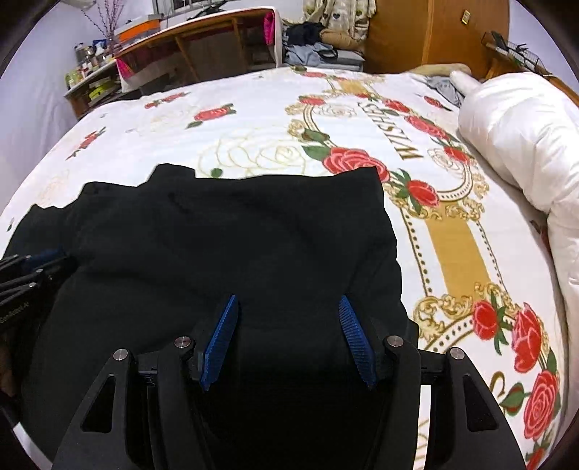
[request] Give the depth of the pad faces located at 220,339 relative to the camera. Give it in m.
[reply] 0.080
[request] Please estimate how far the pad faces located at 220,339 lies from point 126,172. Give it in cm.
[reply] 38.7
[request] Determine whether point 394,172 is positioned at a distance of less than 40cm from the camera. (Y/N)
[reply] Y
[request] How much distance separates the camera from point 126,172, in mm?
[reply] 310
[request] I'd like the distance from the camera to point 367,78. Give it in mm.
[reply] 606
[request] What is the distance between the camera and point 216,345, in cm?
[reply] 7.4
